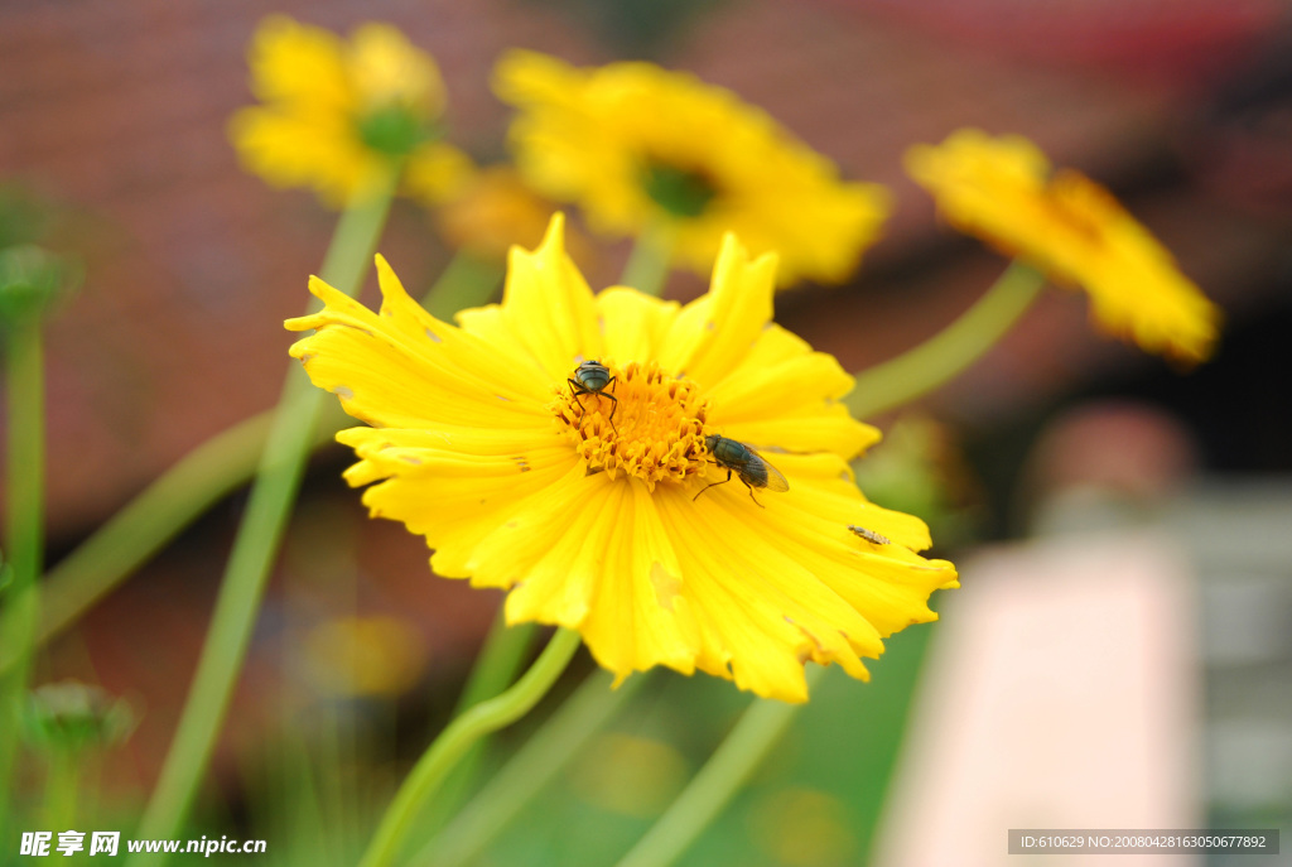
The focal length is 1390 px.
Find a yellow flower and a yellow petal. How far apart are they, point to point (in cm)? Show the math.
Yellow flower: at (628, 470), depth ≈ 11.1 cm
Yellow petal: at (411, 364), depth ≈ 10.4 cm
Gap in the image plane ≈ 1.8 cm
Depth gap = 11.1 − 10.4 = 0.7 cm
Distance = √(gap in the image plane² + depth gap²) = √(1.8² + 0.7²) = 1.9 cm
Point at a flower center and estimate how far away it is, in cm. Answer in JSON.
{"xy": [637, 424], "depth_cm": 11.2}
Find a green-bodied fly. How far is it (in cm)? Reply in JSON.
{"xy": [743, 467], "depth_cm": 10.9}
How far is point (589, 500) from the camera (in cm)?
10.8
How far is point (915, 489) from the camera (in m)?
0.159
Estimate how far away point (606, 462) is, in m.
0.111
